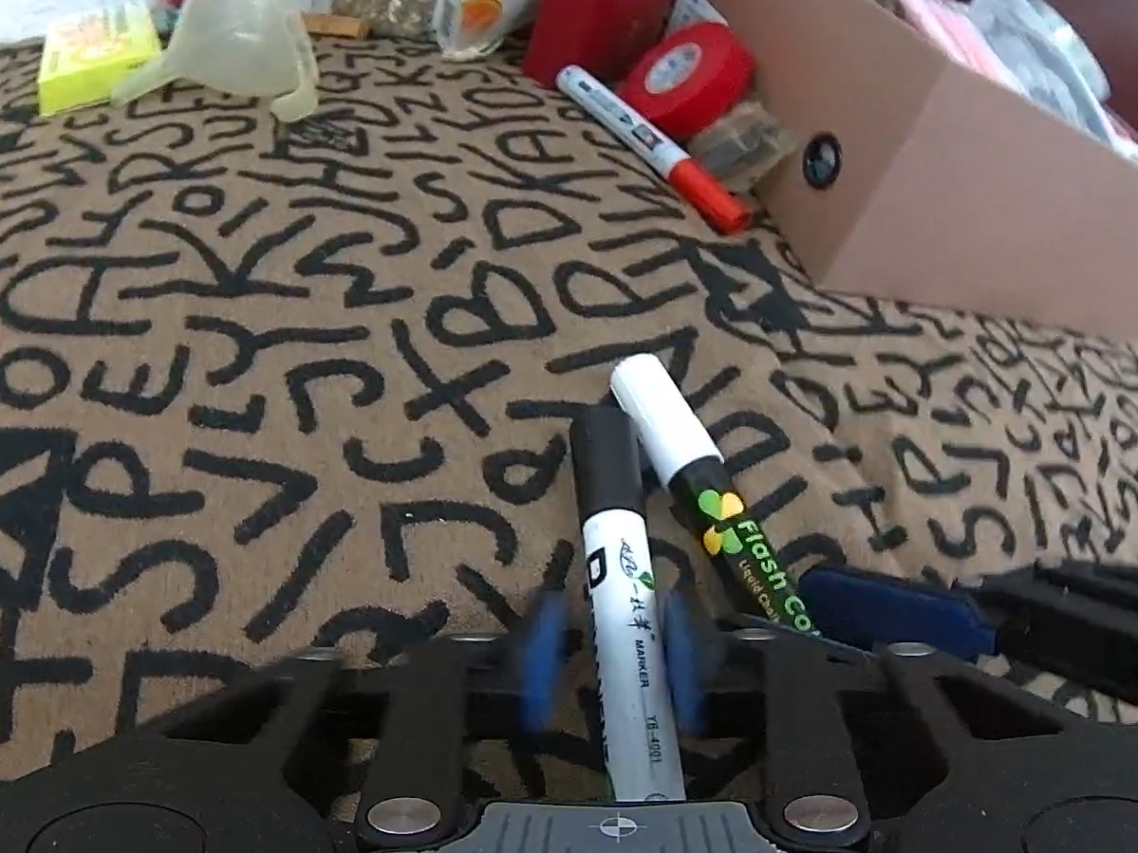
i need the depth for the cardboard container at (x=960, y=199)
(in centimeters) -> 26.3 cm.
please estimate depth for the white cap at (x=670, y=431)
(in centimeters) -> Approximately 19.6 cm.
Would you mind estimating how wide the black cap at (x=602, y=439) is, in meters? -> Something like 0.017 m.
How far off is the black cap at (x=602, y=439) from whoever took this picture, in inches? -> Maybe 7.1 in.
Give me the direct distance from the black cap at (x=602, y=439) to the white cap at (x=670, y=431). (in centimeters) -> About 2.4 cm.
